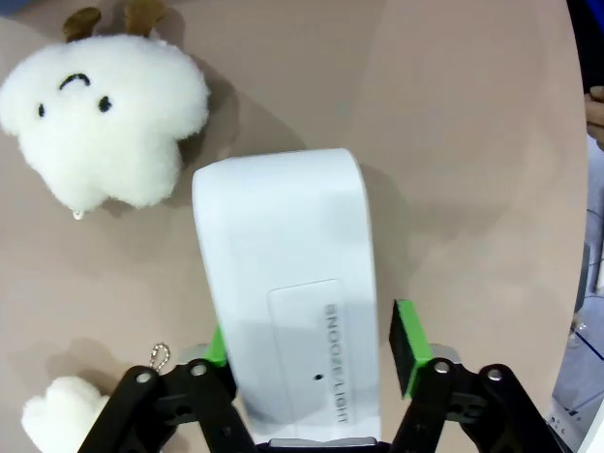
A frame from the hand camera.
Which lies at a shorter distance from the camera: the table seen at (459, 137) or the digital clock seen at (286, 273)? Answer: The digital clock
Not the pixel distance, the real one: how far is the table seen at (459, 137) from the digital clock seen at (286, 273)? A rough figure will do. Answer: 118 millimeters
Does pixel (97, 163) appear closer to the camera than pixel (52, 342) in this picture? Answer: Yes
